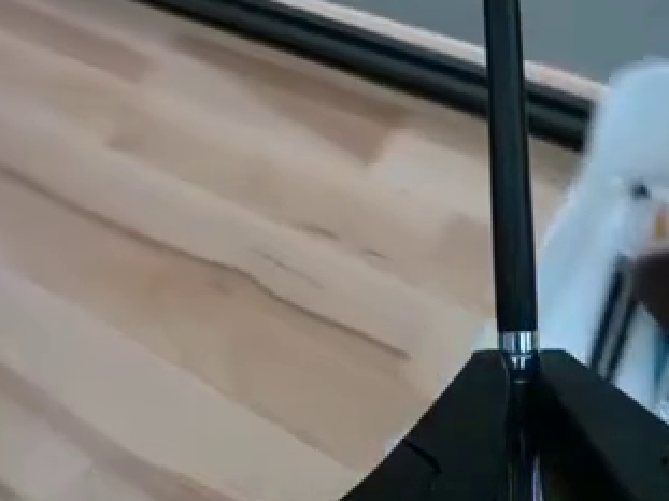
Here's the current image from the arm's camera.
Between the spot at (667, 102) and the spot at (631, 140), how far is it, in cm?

about 2.6 cm

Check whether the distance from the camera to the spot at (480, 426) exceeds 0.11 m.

no

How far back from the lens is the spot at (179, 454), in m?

about 0.348 m

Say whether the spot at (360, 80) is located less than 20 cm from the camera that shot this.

no

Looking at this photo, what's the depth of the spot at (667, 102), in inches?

about 9.9 in

